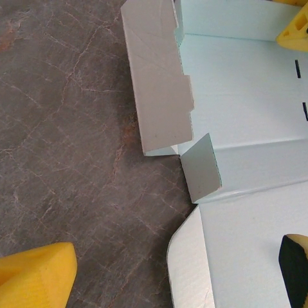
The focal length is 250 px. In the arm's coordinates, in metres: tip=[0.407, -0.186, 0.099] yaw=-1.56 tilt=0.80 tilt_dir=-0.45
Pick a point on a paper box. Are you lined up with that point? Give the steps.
Paper box: at (254, 83)
Going straight down, the gripper lands at: (127, 235)
Gap right in the image ≈ 0.115 m
Gap up in the image ≈ 0.133 m
Image right, in the arm's axes = (cos(yaw), sin(yaw)) = (cos(-1.56), sin(-1.56)) = (0.011, -1.000)
Image up, in the arm's axes = (-sin(yaw), cos(yaw)) = (1.000, 0.011)
Move = gap right × image right + gap up × image up = 0.115 × (0.011, -1.000) + 0.133 × (1.000, 0.011) = (0.134, -0.114) m
Target = tip + move = (0.407, -0.186) + (0.134, -0.114) = (0.541, -0.300) m
Length of the move = √(0.134² + (-0.114)²) = 0.176 m
Lined up (within 0.02 m)? 0.176 ≥ 0.02, so no
